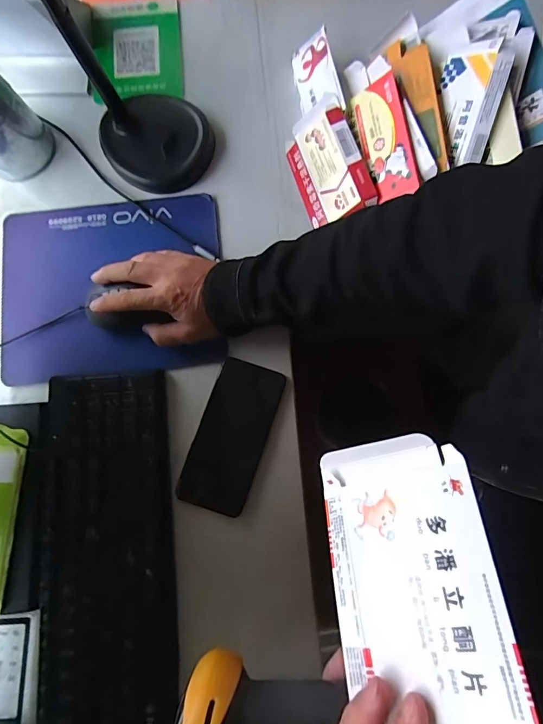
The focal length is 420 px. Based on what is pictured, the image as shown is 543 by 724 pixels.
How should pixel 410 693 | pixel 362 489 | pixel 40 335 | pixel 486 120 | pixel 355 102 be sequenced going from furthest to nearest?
pixel 40 335, pixel 355 102, pixel 486 120, pixel 362 489, pixel 410 693

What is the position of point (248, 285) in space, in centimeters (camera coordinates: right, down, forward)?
(-1.9, -7.6, 40.6)

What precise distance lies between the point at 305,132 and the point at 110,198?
0.252m

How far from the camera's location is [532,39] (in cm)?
39.1

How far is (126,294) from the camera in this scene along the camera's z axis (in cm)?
43.5

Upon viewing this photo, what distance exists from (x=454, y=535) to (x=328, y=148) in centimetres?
41.8

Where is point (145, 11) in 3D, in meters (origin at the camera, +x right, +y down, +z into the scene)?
(-0.173, -0.492, 0.573)

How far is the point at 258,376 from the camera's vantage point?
1.572ft

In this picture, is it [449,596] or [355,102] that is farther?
[355,102]

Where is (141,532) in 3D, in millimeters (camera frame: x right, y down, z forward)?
(-128, 171, 455)

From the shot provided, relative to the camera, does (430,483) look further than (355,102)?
No

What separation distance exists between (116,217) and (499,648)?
536 mm

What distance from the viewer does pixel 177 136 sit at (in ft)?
1.654

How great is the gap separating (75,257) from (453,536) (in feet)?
1.616

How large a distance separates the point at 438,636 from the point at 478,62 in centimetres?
51.0

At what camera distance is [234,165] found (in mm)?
537

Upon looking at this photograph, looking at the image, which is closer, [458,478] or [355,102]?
[458,478]

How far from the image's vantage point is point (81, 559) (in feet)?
1.481

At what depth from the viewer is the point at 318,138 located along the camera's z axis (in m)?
0.472

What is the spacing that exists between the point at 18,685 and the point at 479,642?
1.514 ft

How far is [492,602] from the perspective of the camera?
0.676 ft

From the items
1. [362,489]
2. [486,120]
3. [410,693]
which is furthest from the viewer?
[486,120]

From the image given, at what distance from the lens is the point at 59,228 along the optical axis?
524 millimetres
